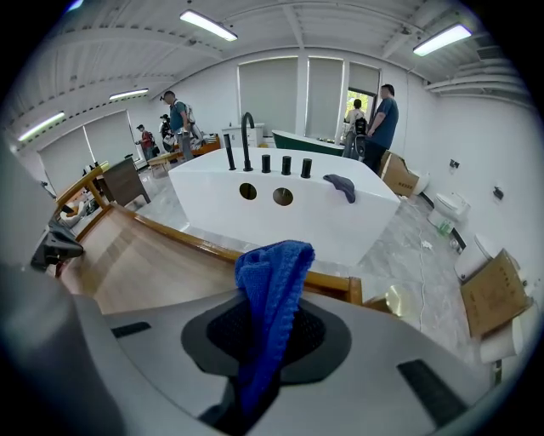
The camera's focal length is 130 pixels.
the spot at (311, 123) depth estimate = 265.1 centimetres
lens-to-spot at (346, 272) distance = 80.8 centimetres
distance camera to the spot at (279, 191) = 65.6 centimetres
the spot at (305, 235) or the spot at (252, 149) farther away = the spot at (252, 149)
